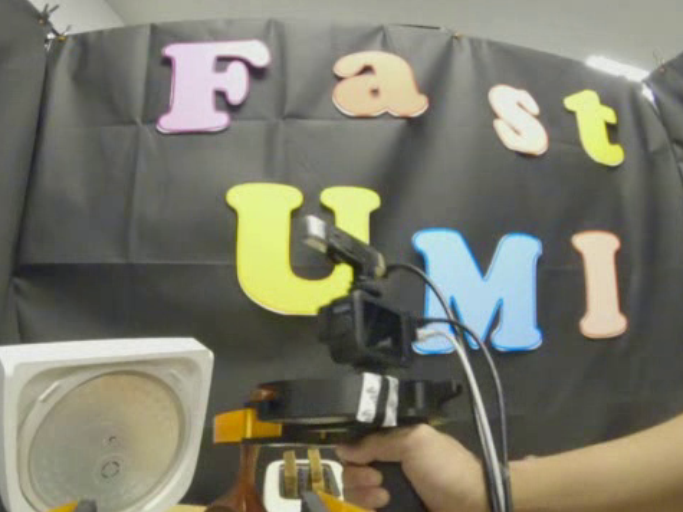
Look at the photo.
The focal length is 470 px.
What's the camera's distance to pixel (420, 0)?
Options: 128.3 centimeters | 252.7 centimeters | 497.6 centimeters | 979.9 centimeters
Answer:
252.7 centimeters
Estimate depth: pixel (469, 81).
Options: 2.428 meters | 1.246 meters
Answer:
1.246 meters
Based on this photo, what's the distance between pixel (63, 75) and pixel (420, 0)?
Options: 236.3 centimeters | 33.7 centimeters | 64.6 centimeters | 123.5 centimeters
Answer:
236.3 centimeters
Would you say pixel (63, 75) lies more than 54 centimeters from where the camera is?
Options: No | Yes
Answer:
Yes
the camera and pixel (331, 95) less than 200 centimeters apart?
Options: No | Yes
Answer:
Yes
